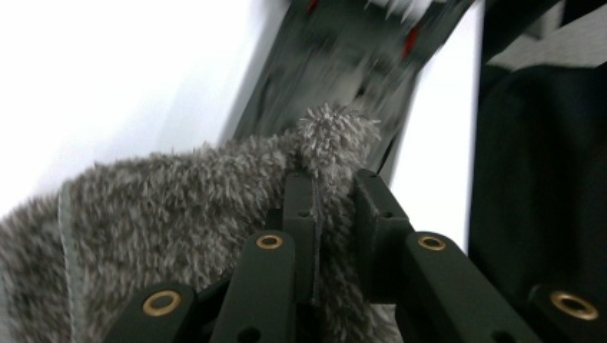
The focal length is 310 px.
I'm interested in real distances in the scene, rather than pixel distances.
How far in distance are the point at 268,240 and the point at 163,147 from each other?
9.5 centimetres

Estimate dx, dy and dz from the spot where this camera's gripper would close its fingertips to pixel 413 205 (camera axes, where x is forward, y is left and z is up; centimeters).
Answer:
(5.4, -4.9, -1.1)

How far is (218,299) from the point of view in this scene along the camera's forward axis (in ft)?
0.210

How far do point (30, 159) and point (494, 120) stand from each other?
0.332 meters

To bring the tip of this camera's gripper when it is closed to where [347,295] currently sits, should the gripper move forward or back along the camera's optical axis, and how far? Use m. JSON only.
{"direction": "back", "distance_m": 0.030}

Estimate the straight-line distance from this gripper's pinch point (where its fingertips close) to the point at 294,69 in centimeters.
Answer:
6.1

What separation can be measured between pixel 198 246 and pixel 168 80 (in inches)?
3.64

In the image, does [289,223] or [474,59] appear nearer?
[289,223]

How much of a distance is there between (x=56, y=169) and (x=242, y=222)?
0.093 m

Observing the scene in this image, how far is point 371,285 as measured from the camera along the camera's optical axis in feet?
0.245

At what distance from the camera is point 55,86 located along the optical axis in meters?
0.135

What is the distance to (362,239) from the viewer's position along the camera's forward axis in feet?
0.263

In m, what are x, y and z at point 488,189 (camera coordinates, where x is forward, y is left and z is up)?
(0.260, -0.156, -0.015)

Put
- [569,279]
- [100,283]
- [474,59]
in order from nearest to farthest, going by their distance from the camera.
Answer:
[100,283], [474,59], [569,279]

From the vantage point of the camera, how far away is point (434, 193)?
0.565 ft

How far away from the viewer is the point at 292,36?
0.142 meters

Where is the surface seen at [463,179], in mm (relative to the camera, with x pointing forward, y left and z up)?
(179, -92, -4)

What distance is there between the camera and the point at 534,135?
0.884 ft

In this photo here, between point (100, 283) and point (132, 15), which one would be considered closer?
point (100, 283)

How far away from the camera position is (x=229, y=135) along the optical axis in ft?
0.492

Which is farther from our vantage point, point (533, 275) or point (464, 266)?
point (533, 275)

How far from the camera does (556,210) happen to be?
0.787 ft

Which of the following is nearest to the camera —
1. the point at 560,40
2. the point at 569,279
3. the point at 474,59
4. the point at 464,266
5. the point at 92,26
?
the point at 464,266

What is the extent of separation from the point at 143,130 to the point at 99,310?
0.081m

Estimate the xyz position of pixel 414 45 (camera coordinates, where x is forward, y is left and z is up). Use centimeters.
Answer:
(14.9, -5.3, 6.1)

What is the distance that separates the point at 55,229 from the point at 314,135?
0.269 feet

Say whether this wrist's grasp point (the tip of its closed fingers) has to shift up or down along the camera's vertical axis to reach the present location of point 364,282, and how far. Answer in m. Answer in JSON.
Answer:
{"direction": "down", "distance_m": 0.021}
